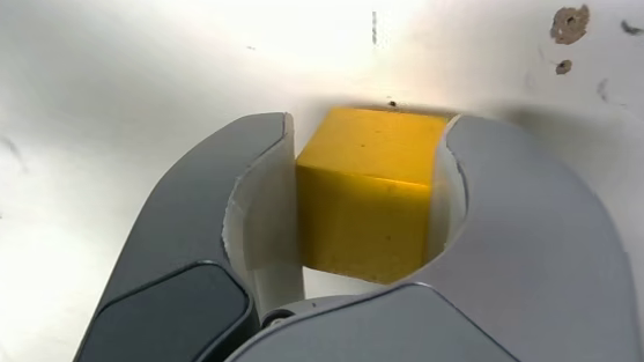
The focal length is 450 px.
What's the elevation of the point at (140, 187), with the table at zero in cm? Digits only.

0.0

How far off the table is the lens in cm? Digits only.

16.9

